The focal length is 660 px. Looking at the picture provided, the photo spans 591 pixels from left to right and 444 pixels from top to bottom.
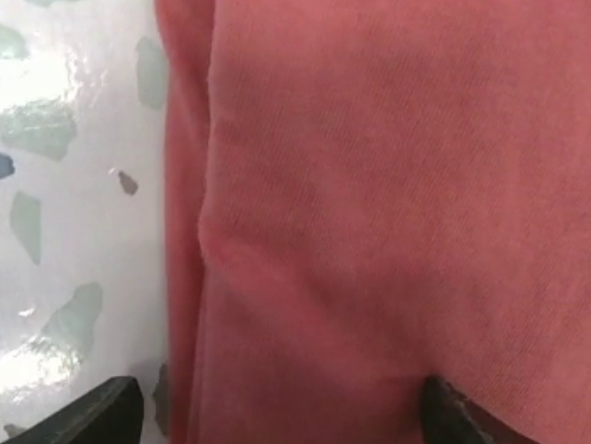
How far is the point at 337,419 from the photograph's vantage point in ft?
0.45

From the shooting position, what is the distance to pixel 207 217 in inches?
4.94

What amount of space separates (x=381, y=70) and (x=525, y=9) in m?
0.03

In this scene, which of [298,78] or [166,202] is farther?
[166,202]

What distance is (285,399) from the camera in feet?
0.44

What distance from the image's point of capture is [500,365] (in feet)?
0.45

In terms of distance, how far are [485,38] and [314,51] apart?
3.2cm

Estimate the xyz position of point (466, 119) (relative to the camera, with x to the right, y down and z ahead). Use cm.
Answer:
(3.3, -1.9, 12.7)

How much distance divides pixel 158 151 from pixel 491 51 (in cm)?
7.0

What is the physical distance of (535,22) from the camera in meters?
0.12

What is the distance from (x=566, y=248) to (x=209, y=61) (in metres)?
0.08

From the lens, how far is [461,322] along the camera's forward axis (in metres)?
0.14

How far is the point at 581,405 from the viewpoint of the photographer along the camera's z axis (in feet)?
0.46

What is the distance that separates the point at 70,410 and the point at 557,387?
10.1 cm

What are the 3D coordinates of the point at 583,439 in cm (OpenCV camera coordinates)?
(6.5, 4.9, 14.3)

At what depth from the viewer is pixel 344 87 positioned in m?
0.12

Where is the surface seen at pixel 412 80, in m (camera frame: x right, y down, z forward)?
(0.022, -0.026, 0.124)

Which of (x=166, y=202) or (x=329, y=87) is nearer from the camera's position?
(x=329, y=87)

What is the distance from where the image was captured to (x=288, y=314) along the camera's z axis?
13.0cm

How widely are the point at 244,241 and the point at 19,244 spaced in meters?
0.05
